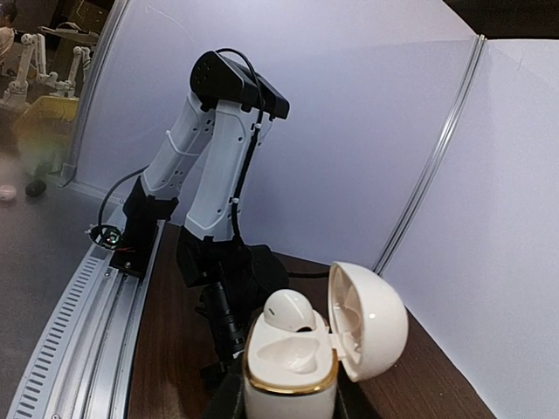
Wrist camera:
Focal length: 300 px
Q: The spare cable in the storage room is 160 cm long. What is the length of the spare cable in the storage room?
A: The spare cable is 160 cm long.
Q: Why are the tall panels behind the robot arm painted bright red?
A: The panels aren't red; they are a plain pale white or grey.
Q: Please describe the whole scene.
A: A white object with a gold-coloured band and a rounded, raised part is at the bottom of the view, above a dark wooden surface. Behind it stands a white and black robot arm with cables, next to a metal rail. Tall pale panels surround the area, and more robot arms and a yellow container can be seen in the background at the left.
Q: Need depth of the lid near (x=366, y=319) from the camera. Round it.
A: 7 cm
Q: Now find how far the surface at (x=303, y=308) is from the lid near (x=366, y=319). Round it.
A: 2 cm
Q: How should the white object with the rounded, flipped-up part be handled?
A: Gently, without straining the raised part.
